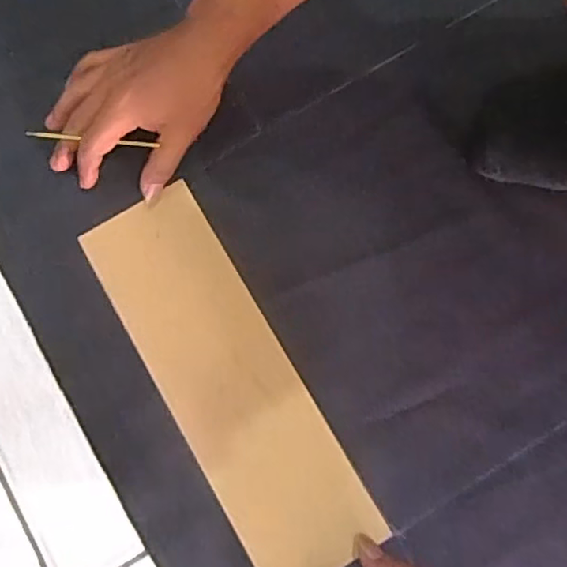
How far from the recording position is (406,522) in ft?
1.566

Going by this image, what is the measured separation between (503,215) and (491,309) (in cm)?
7.7

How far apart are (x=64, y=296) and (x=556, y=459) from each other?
398mm

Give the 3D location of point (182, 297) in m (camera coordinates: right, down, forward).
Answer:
(-0.080, 0.010, 0.477)

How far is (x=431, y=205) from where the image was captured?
0.505 meters

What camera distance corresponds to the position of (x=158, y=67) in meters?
0.425

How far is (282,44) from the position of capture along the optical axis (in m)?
0.511

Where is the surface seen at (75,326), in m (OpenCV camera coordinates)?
(-0.164, 0.033, 0.474)

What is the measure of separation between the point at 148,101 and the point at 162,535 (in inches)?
12.85

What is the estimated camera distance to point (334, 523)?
47.6 centimetres

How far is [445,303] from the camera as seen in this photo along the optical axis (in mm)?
505

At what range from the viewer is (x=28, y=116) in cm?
49.4

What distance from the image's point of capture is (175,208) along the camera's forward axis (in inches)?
19.21

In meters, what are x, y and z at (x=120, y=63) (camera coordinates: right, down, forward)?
(-0.124, -0.168, 0.443)

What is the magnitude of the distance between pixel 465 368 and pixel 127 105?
333 mm

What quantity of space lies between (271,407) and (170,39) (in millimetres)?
286

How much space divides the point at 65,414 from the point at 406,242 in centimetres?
30.3

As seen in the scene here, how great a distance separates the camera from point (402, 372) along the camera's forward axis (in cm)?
49.4
